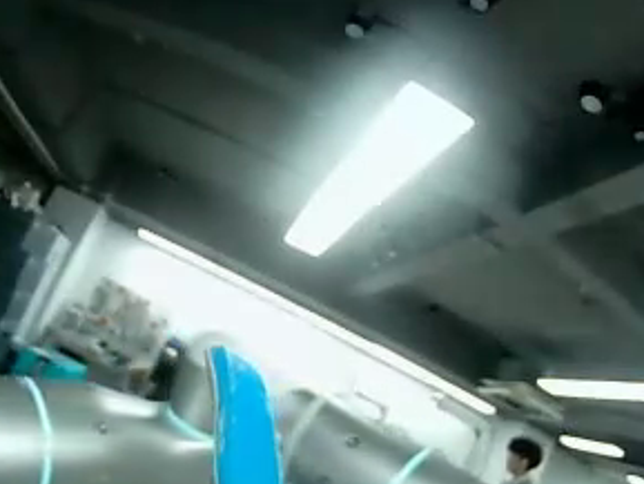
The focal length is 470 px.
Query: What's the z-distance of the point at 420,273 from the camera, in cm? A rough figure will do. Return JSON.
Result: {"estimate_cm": 406}
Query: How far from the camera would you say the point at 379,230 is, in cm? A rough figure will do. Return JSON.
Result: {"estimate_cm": 409}
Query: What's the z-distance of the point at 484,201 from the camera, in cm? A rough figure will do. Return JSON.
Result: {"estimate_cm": 309}
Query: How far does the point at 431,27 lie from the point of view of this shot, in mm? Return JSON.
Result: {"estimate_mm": 2247}
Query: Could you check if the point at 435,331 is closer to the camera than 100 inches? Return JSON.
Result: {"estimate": false}
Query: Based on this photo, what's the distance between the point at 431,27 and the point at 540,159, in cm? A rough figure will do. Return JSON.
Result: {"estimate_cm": 99}
